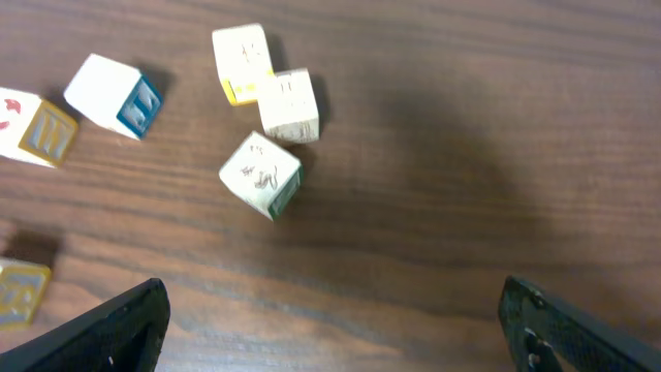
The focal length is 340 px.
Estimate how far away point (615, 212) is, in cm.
20.0
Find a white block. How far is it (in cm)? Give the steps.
Pixel: (260, 175)
Edge pixels: (244, 200), (280, 148)
Apparent size = √((280 − 244)² + (200 − 148)²) = 63 px
True size ≈ 3.2 cm
Depth = focal length × true size / apparent size = 340 × 3.2 / 63 = 17.3 cm
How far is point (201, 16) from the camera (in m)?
0.230
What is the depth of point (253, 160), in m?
0.168
